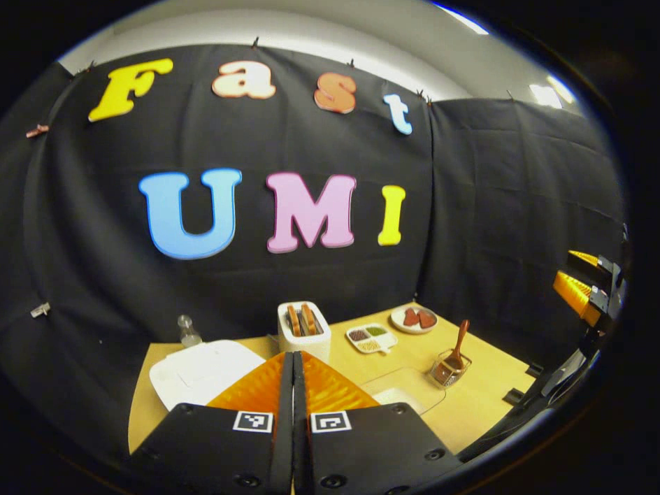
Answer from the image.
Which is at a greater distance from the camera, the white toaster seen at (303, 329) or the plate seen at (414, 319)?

The plate.

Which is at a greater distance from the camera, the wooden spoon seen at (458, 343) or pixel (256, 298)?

Pixel (256, 298).

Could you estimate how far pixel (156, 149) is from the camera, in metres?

About 0.475 metres.

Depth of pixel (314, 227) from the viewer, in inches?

About 31.3 inches.

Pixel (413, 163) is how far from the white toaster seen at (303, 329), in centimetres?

About 98.0 centimetres.

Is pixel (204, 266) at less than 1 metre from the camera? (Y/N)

Y.

